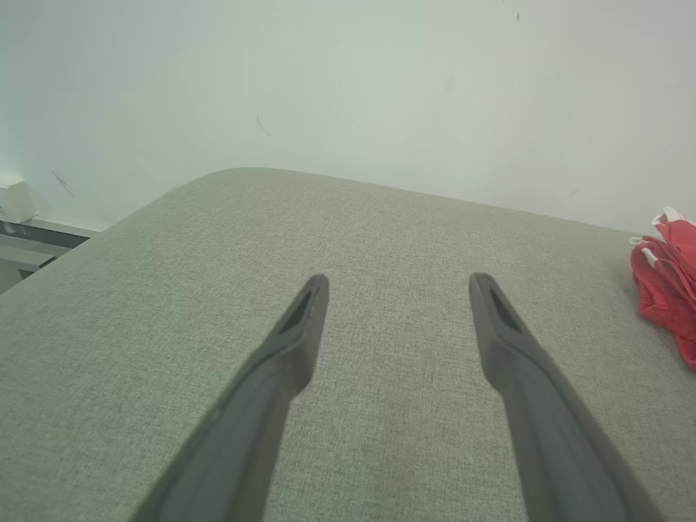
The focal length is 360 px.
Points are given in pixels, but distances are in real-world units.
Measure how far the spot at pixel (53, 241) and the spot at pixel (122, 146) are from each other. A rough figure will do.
Roughly 12 in in a straight line.
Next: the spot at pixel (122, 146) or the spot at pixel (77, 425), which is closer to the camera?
The spot at pixel (77, 425) is nearer.
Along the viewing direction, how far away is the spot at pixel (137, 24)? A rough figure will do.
That's 24 in.
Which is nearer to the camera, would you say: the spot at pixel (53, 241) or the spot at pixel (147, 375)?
It's the spot at pixel (147, 375).
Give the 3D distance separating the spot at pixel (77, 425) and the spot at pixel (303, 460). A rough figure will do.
Estimated: 5 in.
